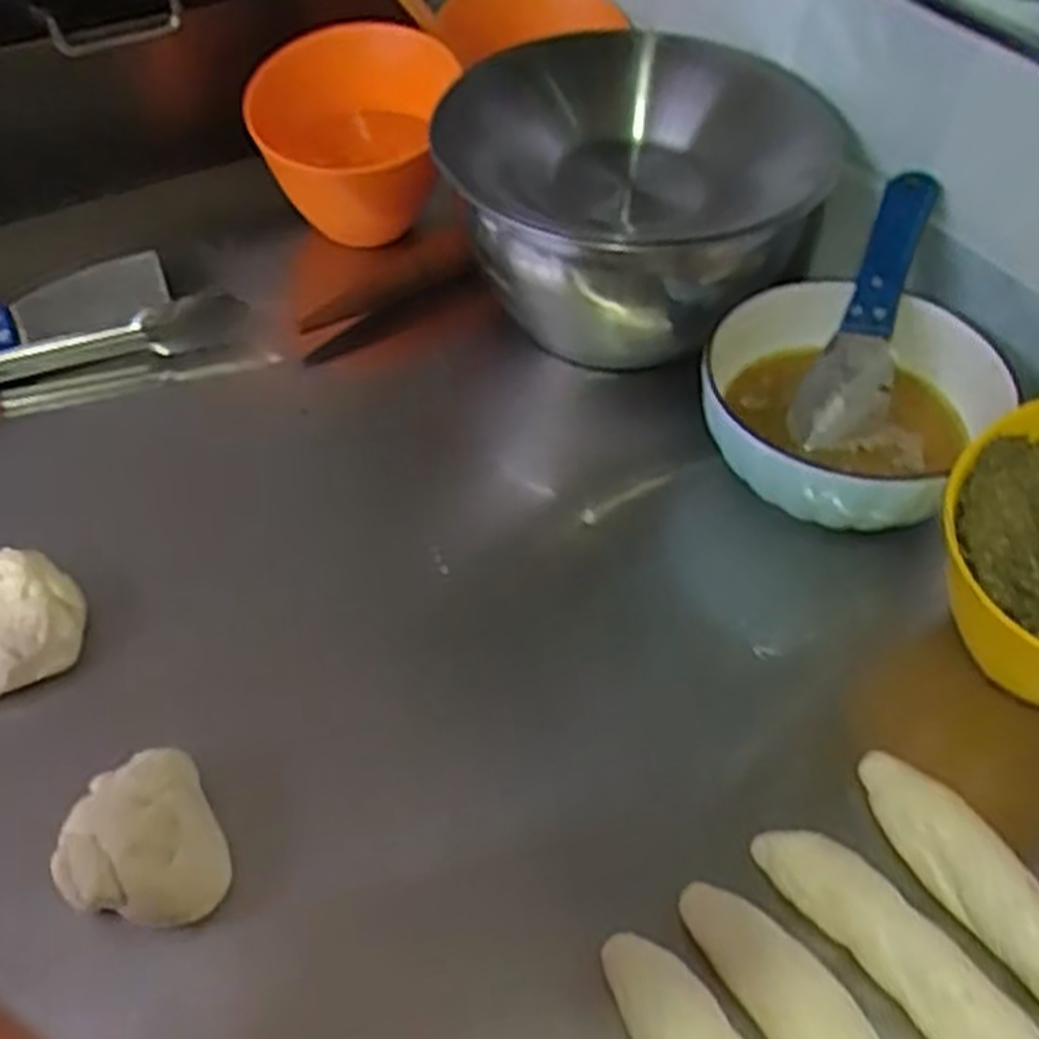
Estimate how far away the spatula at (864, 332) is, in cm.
63.6
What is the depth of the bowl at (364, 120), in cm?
81.2
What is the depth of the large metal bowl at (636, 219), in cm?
72.8
